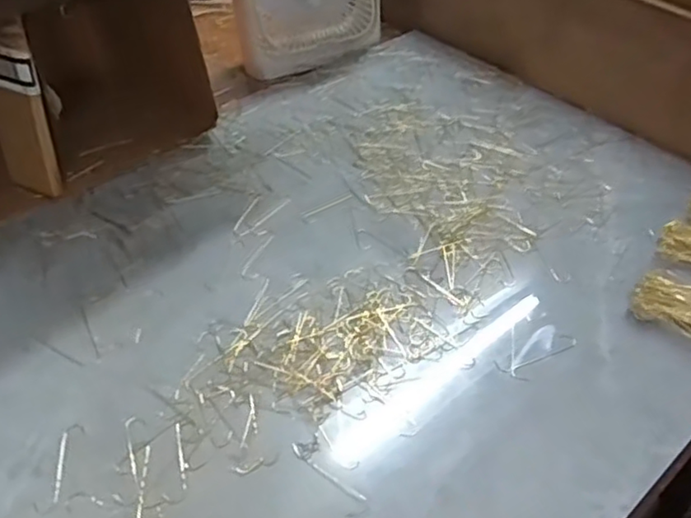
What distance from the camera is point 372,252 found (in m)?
0.58

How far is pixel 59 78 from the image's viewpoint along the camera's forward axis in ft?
2.50

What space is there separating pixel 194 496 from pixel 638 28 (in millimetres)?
630

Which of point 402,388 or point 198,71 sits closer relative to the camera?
point 402,388

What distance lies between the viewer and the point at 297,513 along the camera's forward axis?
40.6cm

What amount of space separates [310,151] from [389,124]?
0.10 metres

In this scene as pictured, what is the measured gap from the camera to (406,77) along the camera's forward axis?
2.680 feet

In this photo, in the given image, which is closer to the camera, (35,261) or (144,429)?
(144,429)

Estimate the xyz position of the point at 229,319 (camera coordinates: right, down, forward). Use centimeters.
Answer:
(-9.1, 4.9, 52.7)

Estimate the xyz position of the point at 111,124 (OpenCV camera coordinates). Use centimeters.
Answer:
(-25.1, -14.7, 73.5)

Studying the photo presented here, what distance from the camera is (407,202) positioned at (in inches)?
24.99

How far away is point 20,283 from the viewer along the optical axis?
1.908 ft

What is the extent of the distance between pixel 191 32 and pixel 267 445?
420 mm

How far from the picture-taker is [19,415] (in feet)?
1.57

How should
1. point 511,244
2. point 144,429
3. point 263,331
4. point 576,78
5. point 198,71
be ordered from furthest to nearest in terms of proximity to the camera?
point 576,78 > point 198,71 > point 511,244 > point 263,331 > point 144,429

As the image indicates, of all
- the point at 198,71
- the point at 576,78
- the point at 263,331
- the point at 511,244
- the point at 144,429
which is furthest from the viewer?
the point at 576,78

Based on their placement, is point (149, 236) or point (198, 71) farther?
point (198, 71)

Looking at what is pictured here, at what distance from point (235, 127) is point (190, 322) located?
29.2 centimetres

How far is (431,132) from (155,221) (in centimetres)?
31.4

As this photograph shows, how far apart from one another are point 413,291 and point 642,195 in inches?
10.76

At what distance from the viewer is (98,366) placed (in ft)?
1.66

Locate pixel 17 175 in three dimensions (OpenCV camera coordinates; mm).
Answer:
(-314, -81, 662)

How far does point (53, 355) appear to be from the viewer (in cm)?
51.9
